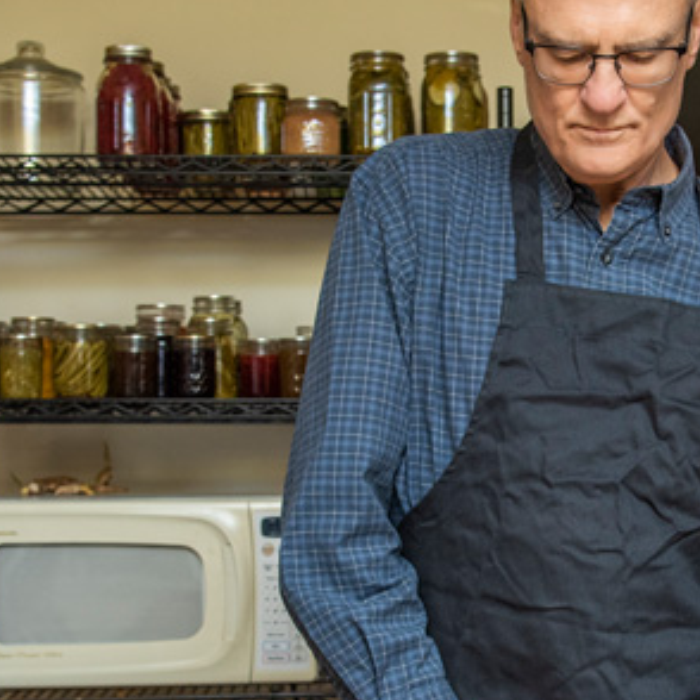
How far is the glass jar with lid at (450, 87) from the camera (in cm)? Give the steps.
Endpoints: (454, 50), (454, 132)
Actual size ≈ 14.7 cm
Size in pixels = 132 − 50 = 82 px
Focal length ≈ 1480 px
Distance from the camera = focal length × actual size ÷ size in pixels = 1480 × 14.7 ÷ 82 = 265.3 cm
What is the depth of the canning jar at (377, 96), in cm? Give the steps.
Endpoints: (370, 50), (370, 154)
Actual size ≈ 18.8 cm
Size in pixels = 154 − 50 = 104 px
Distance from the camera = focal length × actual size ÷ size in pixels = 1480 × 18.8 ÷ 104 = 267.5 cm
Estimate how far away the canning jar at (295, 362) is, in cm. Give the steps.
Endpoints: (299, 326), (288, 397)
Actual size ≈ 13.4 cm
Size in pixels = √((299 − 288)² + (397 − 326)²) = 72 px
Distance from the camera = focal length × actual size ÷ size in pixels = 1480 × 13.4 ÷ 72 = 275.4 cm
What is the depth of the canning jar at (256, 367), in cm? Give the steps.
Endpoints: (258, 338), (258, 398)
Actual size ≈ 11.0 cm
Size in pixels = 398 − 338 = 60 px
Distance from the camera = focal length × actual size ÷ size in pixels = 1480 × 11.0 ÷ 60 = 271.3 cm
